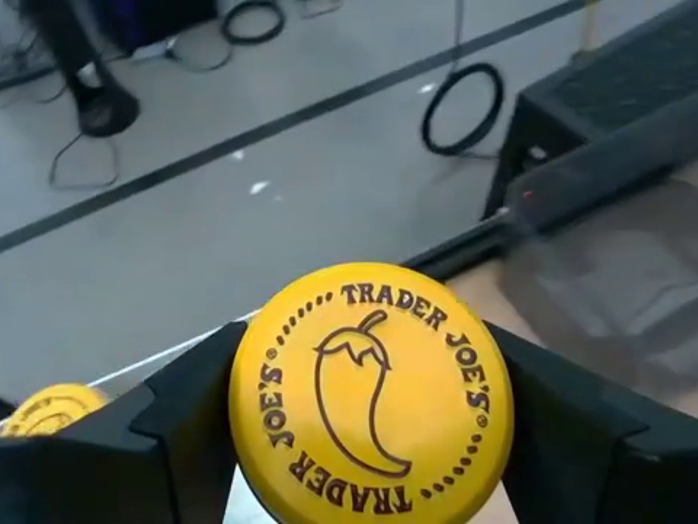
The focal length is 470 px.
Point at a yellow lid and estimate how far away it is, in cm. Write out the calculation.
Position in the image: (371, 393)
Edge pixels: (230, 394), (510, 391)
Apparent size = √((510 - 230)² + (394 - 391)²) = 280 px
Actual size ≈ 4.6 cm
Depth = focal length × actual size / apparent size = 470 × 4.6 / 280 = 7.7 cm
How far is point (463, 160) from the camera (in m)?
1.478
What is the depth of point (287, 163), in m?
1.574
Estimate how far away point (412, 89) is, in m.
1.688
